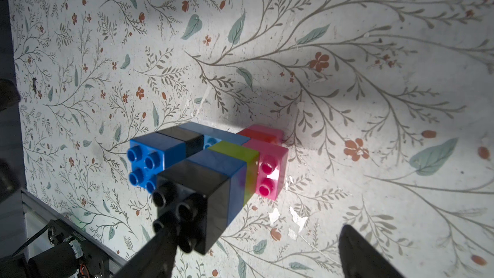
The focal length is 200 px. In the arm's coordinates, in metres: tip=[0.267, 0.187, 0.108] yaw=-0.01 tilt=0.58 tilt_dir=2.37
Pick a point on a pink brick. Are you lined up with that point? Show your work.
Pink brick: pixel (273, 157)
Spot straight below the gripper: (306, 172)
Gap right in the image ≈ -0.011 m
Gap up in the image ≈ 0.025 m
Image right, in the arm's axes = (cos(yaw), sin(yaw)) = (cos(-0.01), sin(-0.01)) = (1.000, -0.010)
Image up, in the arm's axes = (-sin(yaw), cos(yaw)) = (0.010, 1.000)
Move = gap right * image right + gap up * image up = -0.011 * (1.000, -0.010) + 0.025 * (0.010, 1.000) = (-0.011, 0.025) m
Goal = tip + move = (0.267, 0.187) + (-0.011, 0.025) = (0.256, 0.212) m
Distance to move = sqrt((-0.011)^2 + 0.025^2) = 0.027 m
Lined up (within 0.02 m)? 0.027 >= 0.02, so no
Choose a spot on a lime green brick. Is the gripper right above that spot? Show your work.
Lime green brick: pixel (240, 152)
Spot straight below the gripper: (306, 172)
Gap right in the image ≈ -0.029 m
Gap up in the image ≈ 0.029 m
Image right, in the arm's axes = (cos(yaw), sin(yaw)) = (cos(-0.01), sin(-0.01)) = (1.000, -0.010)
Image up, in the arm's axes = (-sin(yaw), cos(yaw)) = (0.010, 1.000)
Move = gap right * image right + gap up * image up = -0.029 * (1.000, -0.010) + 0.029 * (0.010, 1.000) = (-0.029, 0.029) m
Goal = tip + move = (0.267, 0.187) + (-0.029, 0.029) = (0.238, 0.216) m
Distance to move = sqrt((-0.029)^2 + 0.029^2) = 0.041 m
Lined up (within 0.02 m)? 0.041 >= 0.02, so no
